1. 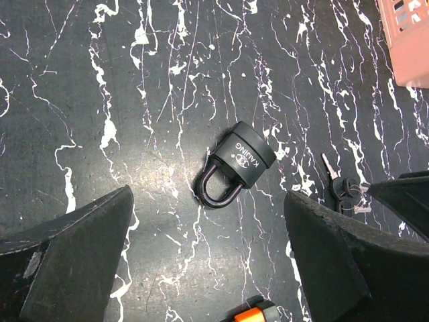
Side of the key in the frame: right.
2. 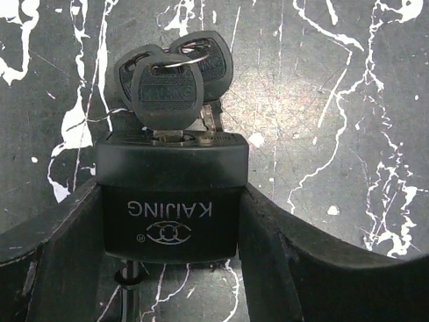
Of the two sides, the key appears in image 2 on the left.
